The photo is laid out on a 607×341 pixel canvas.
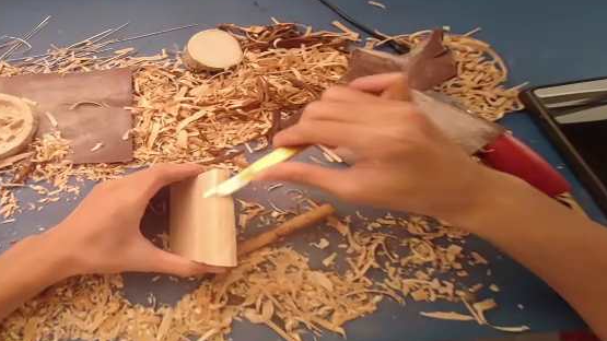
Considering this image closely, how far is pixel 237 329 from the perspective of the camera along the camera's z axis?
28.0cm

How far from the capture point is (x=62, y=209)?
265 millimetres

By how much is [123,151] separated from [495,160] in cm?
30.5

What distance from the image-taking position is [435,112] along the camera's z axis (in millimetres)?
367

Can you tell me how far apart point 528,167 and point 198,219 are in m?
0.26

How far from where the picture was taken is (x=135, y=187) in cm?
22.0

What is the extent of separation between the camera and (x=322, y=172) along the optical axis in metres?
0.25

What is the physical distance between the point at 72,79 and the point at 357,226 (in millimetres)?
323

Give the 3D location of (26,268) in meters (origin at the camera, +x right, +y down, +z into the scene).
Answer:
(-0.184, 0.098, 0.197)

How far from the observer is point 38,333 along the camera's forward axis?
229 millimetres

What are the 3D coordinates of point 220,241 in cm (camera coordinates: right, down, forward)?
(-5.0, 6.2, 22.8)

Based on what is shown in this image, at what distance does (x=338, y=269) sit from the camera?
322mm

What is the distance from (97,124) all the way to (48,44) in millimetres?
161

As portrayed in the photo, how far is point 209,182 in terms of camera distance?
241 millimetres

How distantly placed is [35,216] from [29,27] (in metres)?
0.30

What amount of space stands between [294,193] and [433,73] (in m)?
0.18

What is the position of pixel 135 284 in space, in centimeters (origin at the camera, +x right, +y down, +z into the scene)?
(-13.0, 12.8, 26.7)

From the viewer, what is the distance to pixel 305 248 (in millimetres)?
319
